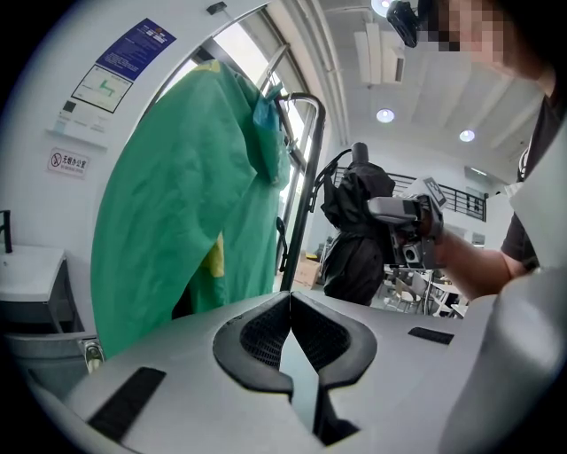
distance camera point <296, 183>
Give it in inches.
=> Roughly 113.2 in from the viewpoint.
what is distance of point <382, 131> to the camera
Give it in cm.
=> Roughly 347.2 cm.
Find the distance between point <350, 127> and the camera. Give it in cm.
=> Looks like 386.7 cm.
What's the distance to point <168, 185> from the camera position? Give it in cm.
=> About 8.2 cm.
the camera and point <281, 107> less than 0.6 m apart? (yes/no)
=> yes
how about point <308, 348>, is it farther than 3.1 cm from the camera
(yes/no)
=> yes
